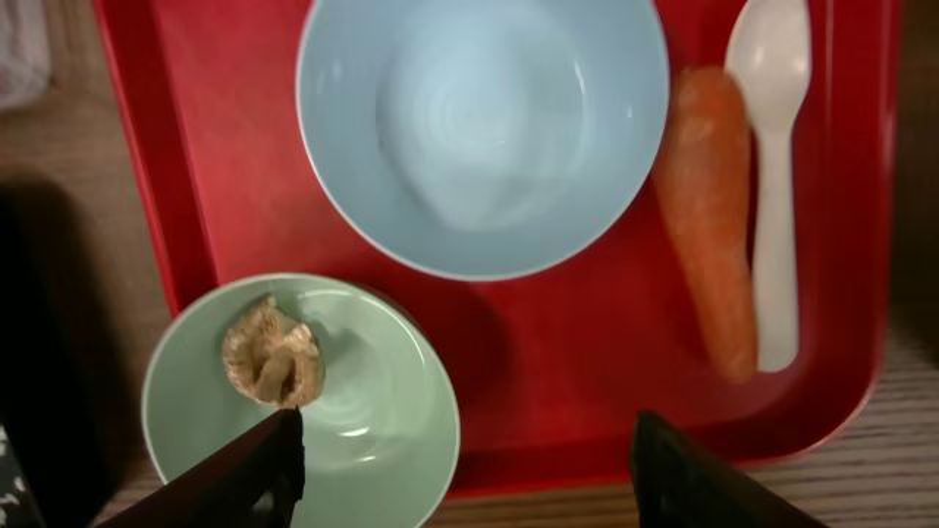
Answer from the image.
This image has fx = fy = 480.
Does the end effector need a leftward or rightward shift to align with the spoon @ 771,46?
Right.

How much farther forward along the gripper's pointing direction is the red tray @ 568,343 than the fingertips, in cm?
Around 10.8 centimeters.

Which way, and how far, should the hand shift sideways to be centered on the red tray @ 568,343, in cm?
Right by 4.5 centimeters.

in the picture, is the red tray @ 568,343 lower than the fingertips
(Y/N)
N.

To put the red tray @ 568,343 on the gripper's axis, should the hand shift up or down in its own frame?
Down.

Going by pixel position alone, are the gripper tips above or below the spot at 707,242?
Below.

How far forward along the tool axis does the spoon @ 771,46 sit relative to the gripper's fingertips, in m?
Around 0.128 meters.

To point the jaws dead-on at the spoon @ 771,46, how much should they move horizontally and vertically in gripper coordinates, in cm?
Right by 11.6 centimeters, then up by 6.8 centimeters.

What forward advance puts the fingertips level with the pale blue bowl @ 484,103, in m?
Around 0.133 meters.

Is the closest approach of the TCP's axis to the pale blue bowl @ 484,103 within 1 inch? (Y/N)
N.

